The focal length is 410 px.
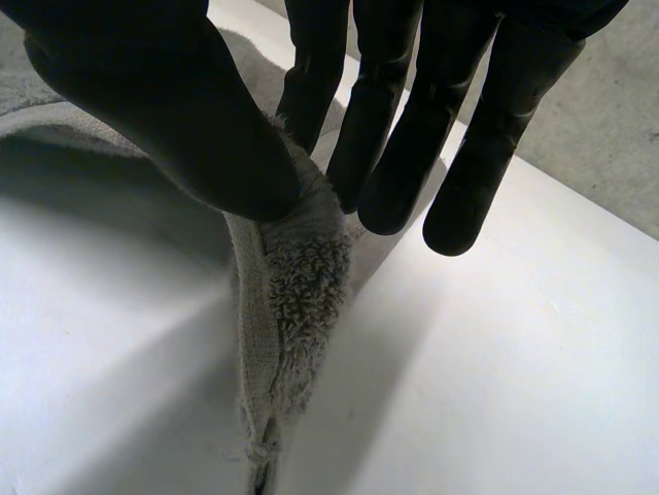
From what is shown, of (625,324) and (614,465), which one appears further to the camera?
(625,324)

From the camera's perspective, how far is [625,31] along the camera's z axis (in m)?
0.490

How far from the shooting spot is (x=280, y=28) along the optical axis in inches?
25.75

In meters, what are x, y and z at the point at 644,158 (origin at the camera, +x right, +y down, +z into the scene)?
(0.415, -0.112, 0.524)

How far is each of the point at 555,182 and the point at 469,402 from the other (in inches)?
17.57

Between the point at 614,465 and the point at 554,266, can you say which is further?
the point at 554,266

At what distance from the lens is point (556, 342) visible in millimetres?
303

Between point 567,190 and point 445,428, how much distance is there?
466 mm

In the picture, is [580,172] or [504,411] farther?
[580,172]

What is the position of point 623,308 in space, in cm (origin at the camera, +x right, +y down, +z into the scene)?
(27.2, 5.9, 36.6)

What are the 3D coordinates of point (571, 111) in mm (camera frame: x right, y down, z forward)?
(334, -180, 546)

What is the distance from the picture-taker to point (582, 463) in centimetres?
23.4

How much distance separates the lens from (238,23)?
0.601 metres

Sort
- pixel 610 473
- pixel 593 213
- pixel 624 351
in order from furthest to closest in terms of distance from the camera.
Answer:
pixel 593 213
pixel 624 351
pixel 610 473

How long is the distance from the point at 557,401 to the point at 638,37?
0.474m

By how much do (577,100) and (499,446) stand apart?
498 mm

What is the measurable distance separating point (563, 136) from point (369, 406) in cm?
52.0

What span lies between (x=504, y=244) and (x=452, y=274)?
9.0 cm

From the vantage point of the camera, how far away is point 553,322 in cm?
31.9

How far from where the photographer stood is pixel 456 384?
248mm

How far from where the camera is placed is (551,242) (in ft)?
1.352

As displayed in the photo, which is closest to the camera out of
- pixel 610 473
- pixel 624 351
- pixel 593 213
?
pixel 610 473

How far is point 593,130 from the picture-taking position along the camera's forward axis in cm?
54.1
